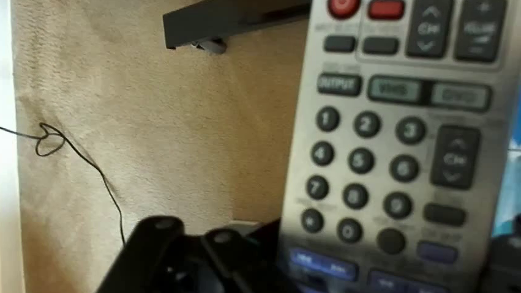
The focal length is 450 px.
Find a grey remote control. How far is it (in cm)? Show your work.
Position in the image: (421, 24)
Edge pixels: (297, 108), (508, 138)
Span in the image = √((508 - 297)² + (138 - 108)²) = 213 px
Real span ≈ 4.7 cm
Distance from the camera = focal length · real span / span in the image = 450 · 4.7 / 213 = 9.9 cm
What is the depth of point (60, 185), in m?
1.370
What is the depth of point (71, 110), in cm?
132.0
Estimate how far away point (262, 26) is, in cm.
92.8
